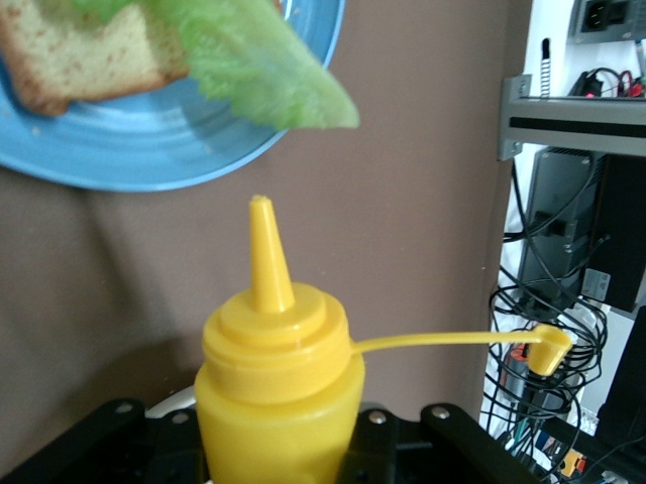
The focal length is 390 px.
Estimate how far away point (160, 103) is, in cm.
17.5
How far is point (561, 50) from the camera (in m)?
0.446
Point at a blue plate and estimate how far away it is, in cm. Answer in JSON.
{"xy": [159, 140], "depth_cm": 17.6}
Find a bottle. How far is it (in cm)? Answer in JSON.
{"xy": [281, 375], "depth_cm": 9.1}
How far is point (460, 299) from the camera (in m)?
0.448
